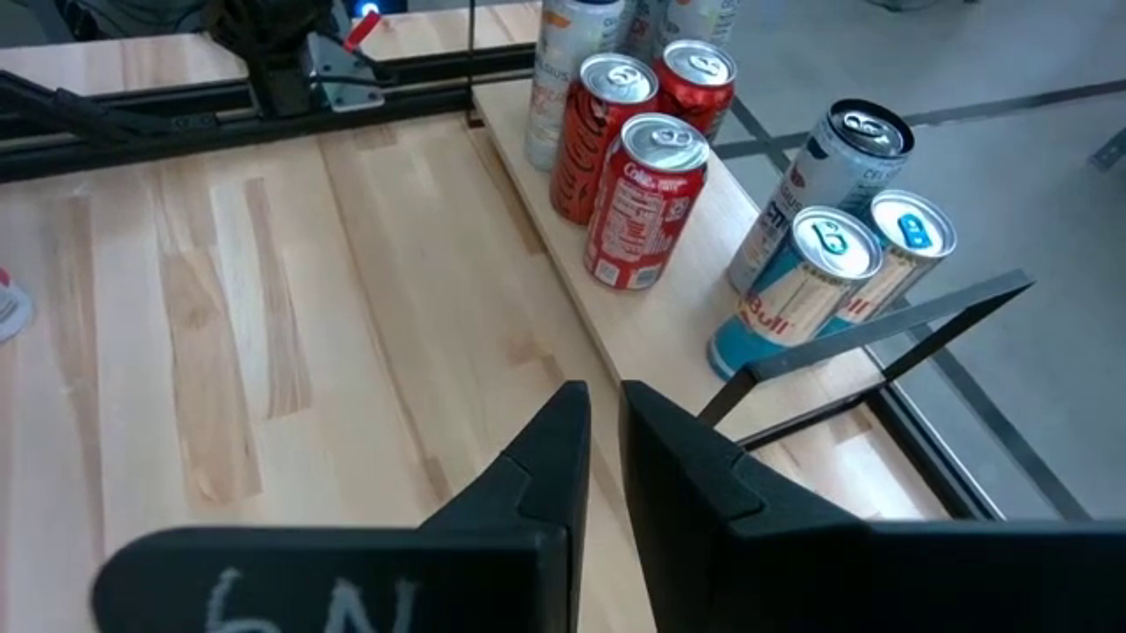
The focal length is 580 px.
The red can is approximately 62 millimeters in width.
Taking its longest dimension, the red can measures about 126 millimeters.
Taking depth into account, the red can at (643, 199) and the shelf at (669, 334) are 114 millimeters apart.
Comparing the red can with the shelf, the nearer to the camera is the red can.
